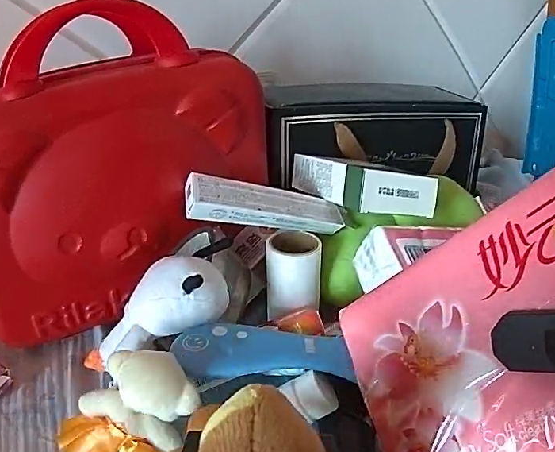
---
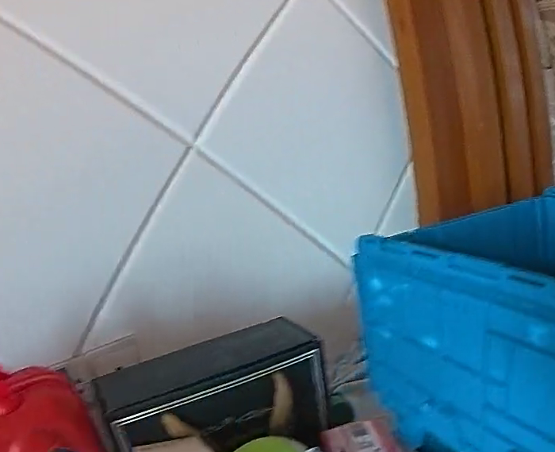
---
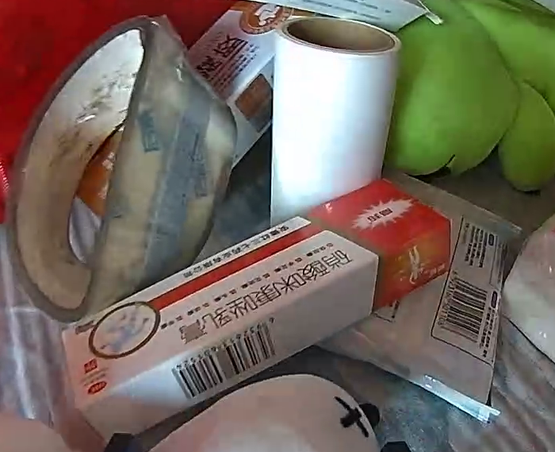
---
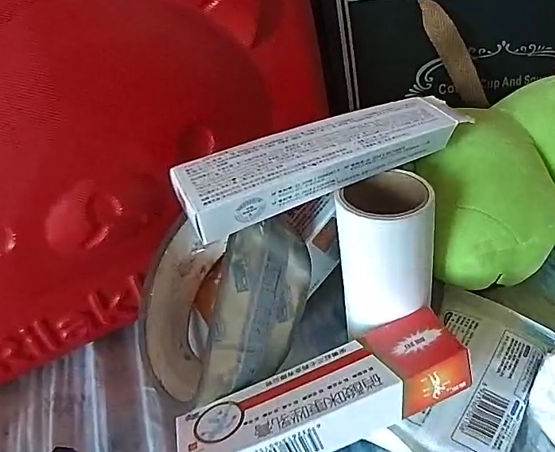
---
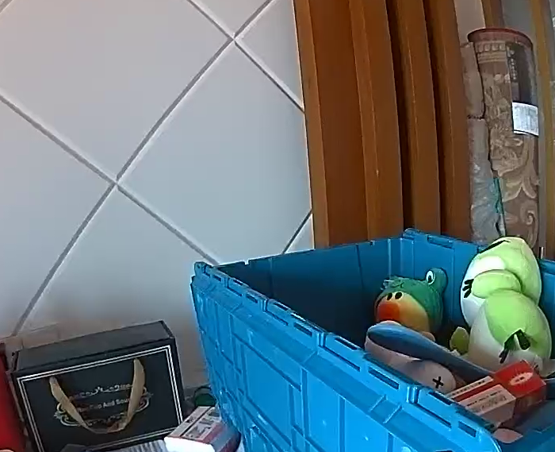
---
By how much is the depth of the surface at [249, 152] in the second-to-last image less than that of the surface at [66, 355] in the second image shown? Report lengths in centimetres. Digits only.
43.6
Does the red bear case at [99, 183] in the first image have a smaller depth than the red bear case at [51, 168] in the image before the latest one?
No
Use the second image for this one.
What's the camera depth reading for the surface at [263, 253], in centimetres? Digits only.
82.8
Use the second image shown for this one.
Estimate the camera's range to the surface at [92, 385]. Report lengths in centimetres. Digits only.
55.1
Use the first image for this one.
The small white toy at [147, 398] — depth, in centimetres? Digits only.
28.5
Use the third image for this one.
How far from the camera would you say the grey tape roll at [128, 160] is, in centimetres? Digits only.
15.8
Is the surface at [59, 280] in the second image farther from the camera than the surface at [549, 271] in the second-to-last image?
Yes
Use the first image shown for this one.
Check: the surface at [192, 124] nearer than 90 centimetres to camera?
Yes
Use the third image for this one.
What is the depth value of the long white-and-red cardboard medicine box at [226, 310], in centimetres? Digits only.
14.5
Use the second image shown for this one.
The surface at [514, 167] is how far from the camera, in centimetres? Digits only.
102.3
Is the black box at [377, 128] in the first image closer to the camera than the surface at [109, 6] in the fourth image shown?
No
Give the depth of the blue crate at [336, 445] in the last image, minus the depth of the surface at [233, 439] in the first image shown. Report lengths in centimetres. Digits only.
25.4
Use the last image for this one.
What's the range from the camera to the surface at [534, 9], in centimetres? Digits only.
141.6
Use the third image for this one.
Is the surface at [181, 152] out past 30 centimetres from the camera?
No
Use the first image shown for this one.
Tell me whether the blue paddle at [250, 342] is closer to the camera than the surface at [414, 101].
Yes
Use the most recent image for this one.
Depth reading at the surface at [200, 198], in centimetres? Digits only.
103.7
